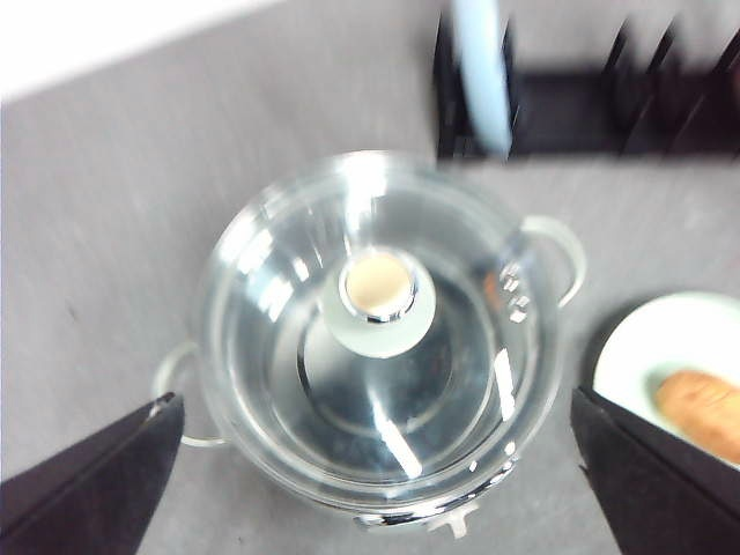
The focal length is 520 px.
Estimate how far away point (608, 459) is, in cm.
10.1
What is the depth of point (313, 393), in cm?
43.4
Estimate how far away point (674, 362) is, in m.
0.49
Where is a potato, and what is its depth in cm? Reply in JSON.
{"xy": [695, 399], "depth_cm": 42.9}
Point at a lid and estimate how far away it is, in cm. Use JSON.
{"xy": [378, 306], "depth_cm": 30.1}
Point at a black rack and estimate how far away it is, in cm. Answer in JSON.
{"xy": [618, 109], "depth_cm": 58.2}
